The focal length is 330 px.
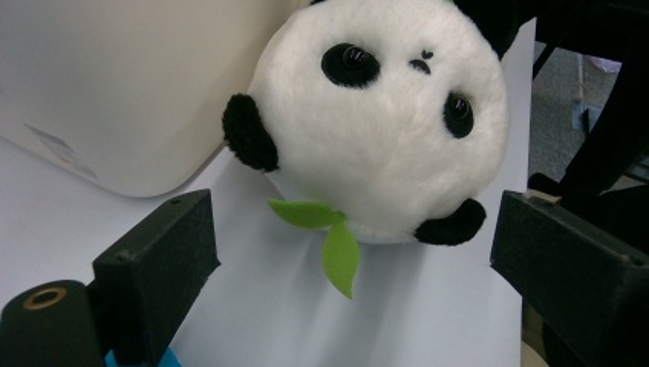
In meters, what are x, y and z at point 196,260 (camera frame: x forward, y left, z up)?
(0.087, 0.033, -0.020)

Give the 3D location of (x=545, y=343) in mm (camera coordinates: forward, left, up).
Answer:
(275, -184, -133)

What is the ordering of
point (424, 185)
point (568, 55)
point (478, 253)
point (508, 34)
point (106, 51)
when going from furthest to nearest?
point (568, 55) → point (478, 253) → point (508, 34) → point (424, 185) → point (106, 51)

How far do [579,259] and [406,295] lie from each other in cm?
12.5

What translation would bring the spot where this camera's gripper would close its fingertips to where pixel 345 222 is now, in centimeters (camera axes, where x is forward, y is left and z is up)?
(3.9, 0.0, -1.0)

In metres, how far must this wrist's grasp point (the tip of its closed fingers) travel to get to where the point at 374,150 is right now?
0.03

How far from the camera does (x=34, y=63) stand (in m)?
0.11

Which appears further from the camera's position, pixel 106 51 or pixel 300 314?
pixel 300 314

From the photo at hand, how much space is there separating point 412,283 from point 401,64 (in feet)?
0.40

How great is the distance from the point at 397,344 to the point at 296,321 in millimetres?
54

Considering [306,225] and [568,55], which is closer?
[306,225]

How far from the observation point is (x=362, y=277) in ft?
0.63

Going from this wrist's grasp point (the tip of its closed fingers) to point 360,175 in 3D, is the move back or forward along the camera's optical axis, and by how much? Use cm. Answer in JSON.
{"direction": "forward", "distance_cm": 2.4}

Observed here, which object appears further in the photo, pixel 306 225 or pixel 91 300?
pixel 306 225

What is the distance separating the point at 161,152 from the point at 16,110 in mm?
60

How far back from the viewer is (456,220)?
149 mm

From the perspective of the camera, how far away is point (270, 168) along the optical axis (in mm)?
149

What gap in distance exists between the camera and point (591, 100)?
4.455 ft

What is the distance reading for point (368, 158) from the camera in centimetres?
13.4

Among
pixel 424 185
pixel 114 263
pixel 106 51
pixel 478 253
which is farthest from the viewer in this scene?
pixel 478 253

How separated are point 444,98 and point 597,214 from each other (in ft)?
1.01

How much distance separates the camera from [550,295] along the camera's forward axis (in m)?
0.08

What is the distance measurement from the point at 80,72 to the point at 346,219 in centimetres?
11.6

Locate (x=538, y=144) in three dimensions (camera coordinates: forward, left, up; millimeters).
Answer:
(1199, -774, 143)

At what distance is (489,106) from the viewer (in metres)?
0.15

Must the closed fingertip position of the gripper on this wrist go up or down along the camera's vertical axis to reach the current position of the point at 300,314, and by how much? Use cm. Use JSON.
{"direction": "down", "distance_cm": 6.2}

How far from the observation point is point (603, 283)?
0.07 m
